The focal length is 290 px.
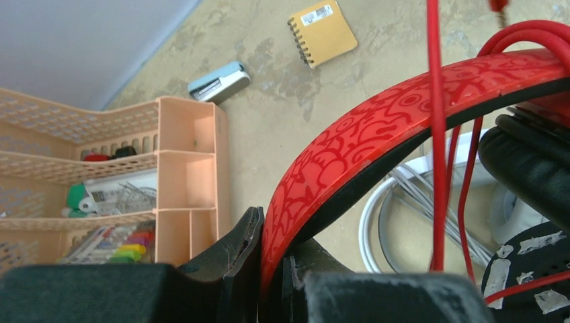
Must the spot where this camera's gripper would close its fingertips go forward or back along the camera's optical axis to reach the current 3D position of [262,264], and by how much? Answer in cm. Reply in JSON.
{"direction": "back", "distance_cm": 6.0}

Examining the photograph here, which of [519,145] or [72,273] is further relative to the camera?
[519,145]

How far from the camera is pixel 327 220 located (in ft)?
0.30

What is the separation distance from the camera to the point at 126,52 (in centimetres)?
54.9

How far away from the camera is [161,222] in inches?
14.65

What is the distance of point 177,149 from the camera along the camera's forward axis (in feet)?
1.43

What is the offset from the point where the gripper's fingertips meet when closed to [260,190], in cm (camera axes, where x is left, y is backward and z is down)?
(3.6, -28.9, 1.4)

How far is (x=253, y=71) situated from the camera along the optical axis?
1.602ft

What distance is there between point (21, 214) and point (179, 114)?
292 millimetres

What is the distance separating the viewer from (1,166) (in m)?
0.39

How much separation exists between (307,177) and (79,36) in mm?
576

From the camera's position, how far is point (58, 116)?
43.2 centimetres

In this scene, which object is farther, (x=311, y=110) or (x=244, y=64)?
(x=244, y=64)

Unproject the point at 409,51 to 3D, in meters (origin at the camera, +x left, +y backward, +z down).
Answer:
(-0.177, -0.423, -0.166)

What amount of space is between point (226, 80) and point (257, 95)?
55 millimetres

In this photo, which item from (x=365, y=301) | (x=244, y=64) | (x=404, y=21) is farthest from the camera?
(x=244, y=64)

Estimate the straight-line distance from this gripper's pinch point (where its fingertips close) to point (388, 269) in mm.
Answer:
280

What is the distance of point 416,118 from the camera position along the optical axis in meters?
0.07

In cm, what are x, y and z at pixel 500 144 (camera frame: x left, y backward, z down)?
(-7.7, -10.4, -0.7)

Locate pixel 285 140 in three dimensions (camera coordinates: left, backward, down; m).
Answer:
(0.006, -0.444, -0.037)

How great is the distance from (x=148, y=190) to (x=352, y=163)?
1.488 ft

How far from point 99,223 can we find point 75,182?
128 mm

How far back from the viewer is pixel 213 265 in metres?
0.07

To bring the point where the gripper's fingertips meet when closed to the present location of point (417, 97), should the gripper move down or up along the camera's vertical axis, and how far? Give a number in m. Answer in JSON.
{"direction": "up", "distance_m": 0.043}

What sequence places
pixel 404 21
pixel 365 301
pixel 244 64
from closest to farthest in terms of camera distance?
1. pixel 365 301
2. pixel 404 21
3. pixel 244 64

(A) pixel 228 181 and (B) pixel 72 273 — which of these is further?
(A) pixel 228 181

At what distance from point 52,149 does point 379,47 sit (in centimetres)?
58.0
